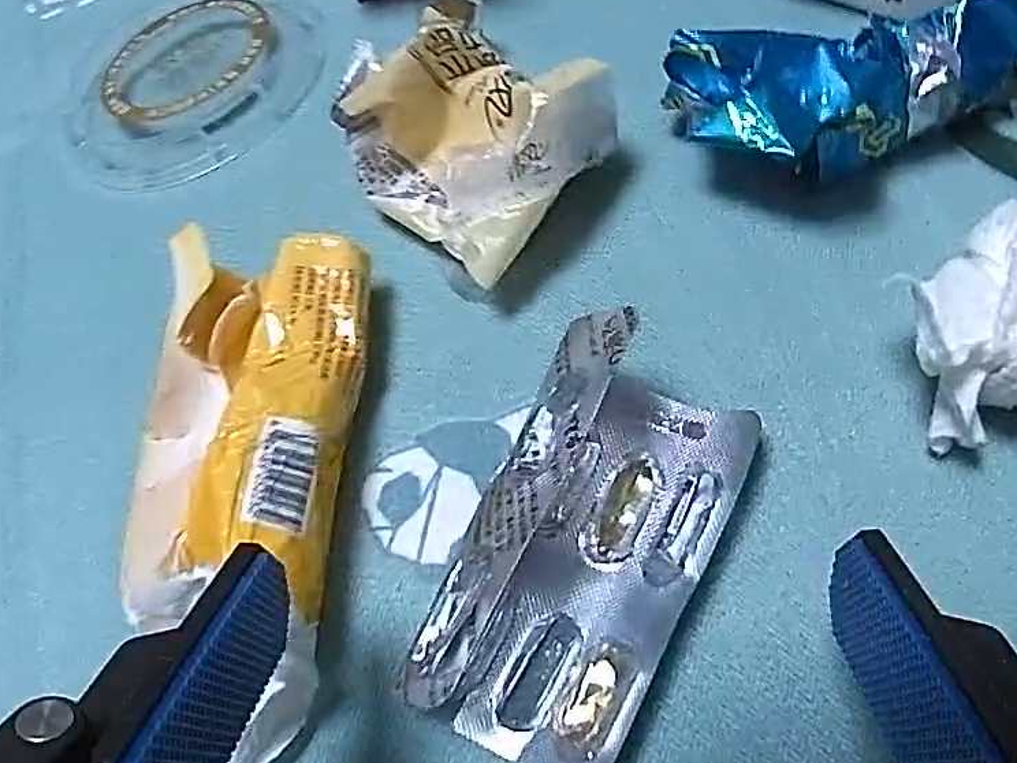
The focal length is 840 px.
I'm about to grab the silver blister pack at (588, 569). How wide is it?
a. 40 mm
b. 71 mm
a.
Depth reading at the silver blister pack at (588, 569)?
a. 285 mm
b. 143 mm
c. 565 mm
b.
